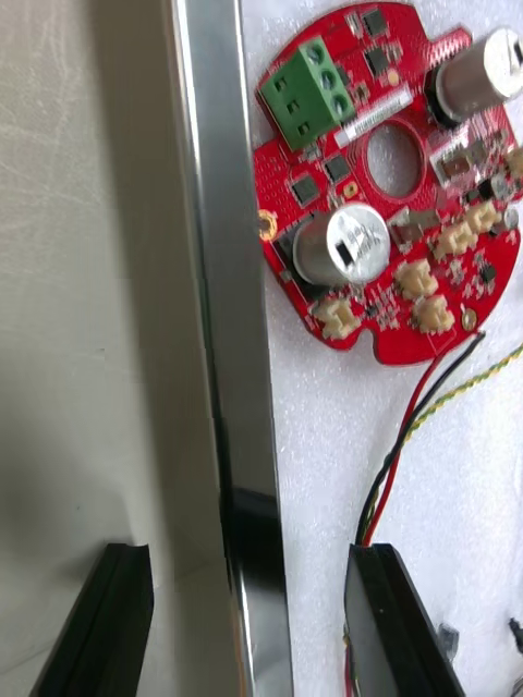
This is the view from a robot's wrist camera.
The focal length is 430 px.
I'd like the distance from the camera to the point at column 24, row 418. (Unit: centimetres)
8.9

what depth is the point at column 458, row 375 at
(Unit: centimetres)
16.1

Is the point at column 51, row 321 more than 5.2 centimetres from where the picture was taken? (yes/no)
yes

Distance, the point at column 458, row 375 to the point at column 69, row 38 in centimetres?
15.4

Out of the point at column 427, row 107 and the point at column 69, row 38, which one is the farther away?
point at column 427, row 107

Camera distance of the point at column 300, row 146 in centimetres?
9.3

